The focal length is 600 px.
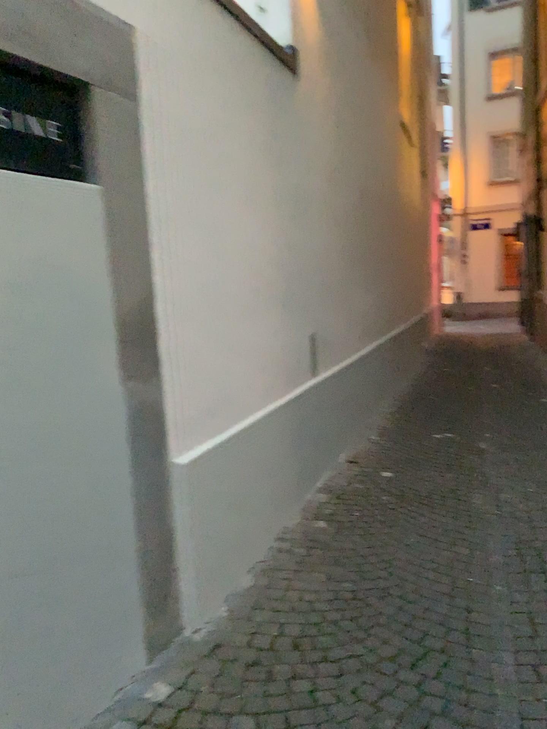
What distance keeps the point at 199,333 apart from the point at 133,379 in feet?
1.59

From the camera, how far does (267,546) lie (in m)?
2.95

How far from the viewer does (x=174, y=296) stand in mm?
2258

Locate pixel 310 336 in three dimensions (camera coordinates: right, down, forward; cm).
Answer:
(26, -14, 407)

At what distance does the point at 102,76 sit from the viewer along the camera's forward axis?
1.87 m

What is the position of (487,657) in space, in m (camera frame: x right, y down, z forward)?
(0.74, 1.04, 2.08)

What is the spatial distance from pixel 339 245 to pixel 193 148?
2.53 metres

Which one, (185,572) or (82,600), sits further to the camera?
(185,572)

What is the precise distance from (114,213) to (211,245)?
0.69 meters

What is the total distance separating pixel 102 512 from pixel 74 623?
321 millimetres

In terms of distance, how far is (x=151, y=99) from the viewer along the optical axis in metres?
2.11

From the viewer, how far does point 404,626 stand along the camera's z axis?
7.43 ft

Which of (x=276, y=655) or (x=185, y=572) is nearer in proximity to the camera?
(x=276, y=655)

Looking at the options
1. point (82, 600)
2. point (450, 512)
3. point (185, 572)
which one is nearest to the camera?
point (82, 600)

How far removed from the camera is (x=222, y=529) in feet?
8.45

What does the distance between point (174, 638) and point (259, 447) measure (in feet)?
3.49

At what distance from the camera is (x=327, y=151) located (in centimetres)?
449

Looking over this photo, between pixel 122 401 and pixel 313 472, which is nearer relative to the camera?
pixel 122 401

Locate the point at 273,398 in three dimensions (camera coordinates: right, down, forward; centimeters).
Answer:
(1, 23, 330)

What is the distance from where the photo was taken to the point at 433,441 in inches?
188

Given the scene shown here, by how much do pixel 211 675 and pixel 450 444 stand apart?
3185 millimetres

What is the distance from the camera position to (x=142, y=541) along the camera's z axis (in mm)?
2070

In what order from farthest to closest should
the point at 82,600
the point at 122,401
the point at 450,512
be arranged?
the point at 450,512
the point at 122,401
the point at 82,600
